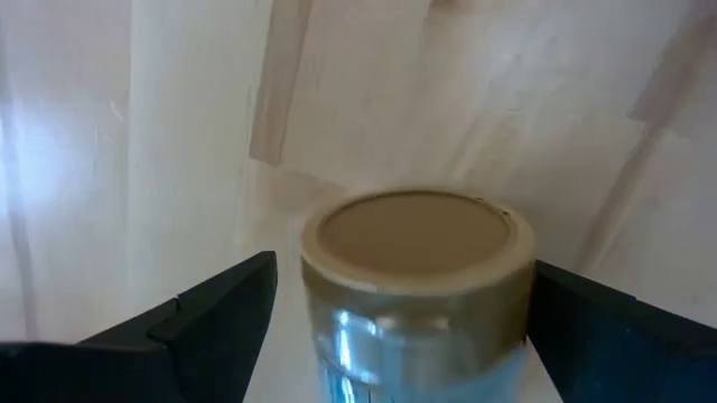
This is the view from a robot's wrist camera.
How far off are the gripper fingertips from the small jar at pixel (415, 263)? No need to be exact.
0.03 m
